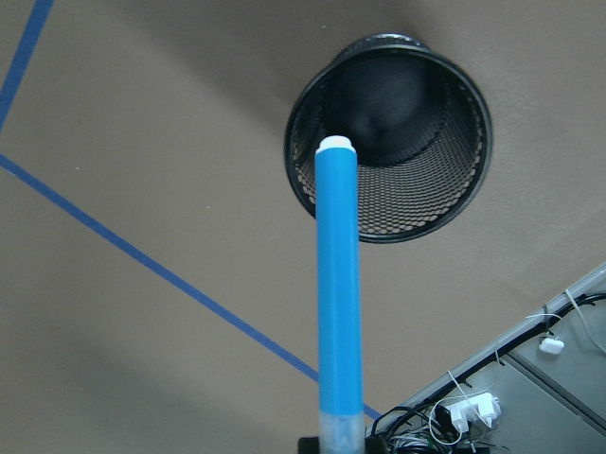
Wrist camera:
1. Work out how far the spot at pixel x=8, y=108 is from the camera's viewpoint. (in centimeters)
About 30.7 cm from the camera.
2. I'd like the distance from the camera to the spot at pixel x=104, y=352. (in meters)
It's 0.405 m away.
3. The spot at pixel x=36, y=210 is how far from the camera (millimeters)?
The camera is 344 mm from the spot at pixel x=36, y=210.
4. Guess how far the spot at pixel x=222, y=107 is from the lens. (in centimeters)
The depth is 28.6 cm.
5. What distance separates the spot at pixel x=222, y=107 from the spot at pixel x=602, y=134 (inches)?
~9.2 in
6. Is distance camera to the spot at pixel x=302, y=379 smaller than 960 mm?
Yes
